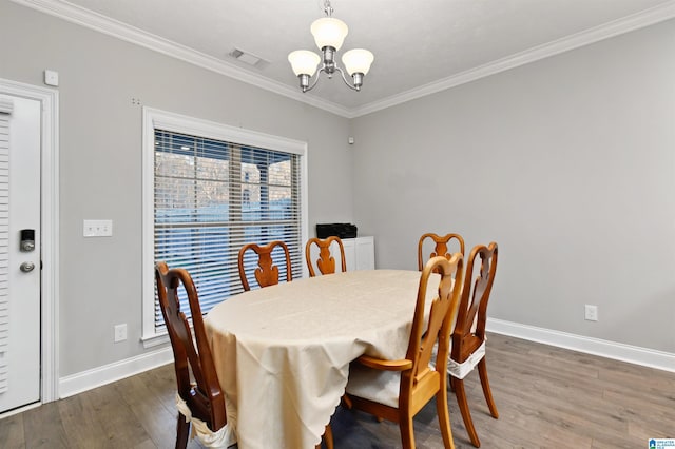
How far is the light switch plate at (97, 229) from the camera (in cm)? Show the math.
Edges: (82, 228), (112, 228)
True size: about 22.7 cm
Apparent size = 112 - 82 = 30 px
Focal length: about 320 px
Distance = focal length * true size / apparent size = 320 * 22.7 / 30 = 242.1 cm
